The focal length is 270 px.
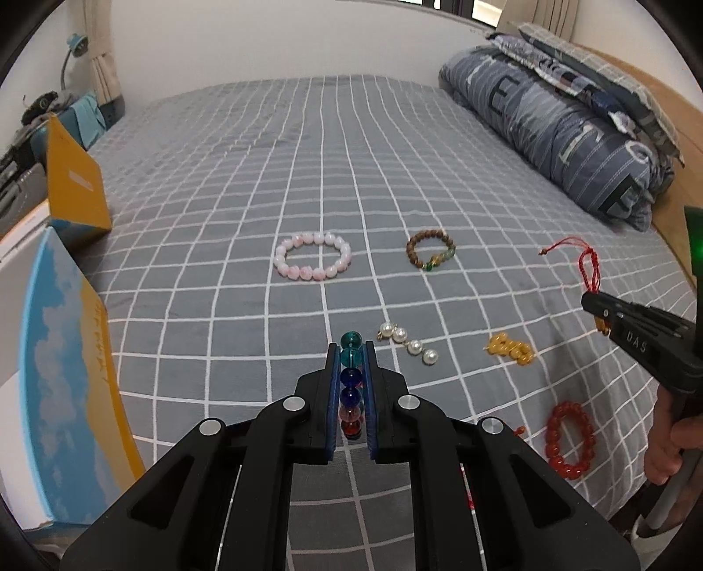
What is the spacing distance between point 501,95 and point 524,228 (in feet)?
1.893

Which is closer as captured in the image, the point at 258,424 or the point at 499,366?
the point at 258,424

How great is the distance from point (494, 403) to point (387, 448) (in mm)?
169

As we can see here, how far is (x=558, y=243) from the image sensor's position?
324mm

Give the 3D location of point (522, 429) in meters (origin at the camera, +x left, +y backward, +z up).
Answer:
(-0.140, -0.164, -0.114)

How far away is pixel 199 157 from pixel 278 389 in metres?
0.519

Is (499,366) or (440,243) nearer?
(499,366)

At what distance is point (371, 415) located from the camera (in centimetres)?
7.3

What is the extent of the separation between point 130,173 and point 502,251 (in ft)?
2.462

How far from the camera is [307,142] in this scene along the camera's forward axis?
504 millimetres

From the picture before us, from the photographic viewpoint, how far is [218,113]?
63.8 cm

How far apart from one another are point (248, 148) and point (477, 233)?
0.463m

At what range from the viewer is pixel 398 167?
0.445 meters

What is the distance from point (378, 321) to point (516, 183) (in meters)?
0.482

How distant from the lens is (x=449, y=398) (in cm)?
18.5

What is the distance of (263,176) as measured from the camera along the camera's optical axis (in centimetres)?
39.2

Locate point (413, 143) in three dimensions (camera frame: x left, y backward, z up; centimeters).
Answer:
(-14.7, -54.7, 33.4)

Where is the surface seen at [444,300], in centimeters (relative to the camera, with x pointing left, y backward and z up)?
(-9.0, -24.5, -1.1)

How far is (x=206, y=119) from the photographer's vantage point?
0.617 m

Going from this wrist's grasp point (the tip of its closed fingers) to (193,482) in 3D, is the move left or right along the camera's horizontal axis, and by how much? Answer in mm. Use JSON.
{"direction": "left", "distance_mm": 35}

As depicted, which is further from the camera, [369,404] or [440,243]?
[440,243]

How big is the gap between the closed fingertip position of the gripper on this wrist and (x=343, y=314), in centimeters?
9.7

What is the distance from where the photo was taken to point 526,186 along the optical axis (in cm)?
46.7

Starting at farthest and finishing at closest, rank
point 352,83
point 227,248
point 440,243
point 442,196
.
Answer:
point 352,83 > point 442,196 > point 440,243 > point 227,248

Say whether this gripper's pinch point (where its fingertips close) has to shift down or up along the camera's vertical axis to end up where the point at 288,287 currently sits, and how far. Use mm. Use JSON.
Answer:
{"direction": "up", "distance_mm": 36}

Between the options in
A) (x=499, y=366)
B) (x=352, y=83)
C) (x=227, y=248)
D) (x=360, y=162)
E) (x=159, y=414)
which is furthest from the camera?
(x=352, y=83)

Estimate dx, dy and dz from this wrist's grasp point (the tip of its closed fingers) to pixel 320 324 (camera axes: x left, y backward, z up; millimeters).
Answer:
(23, -89, 5)
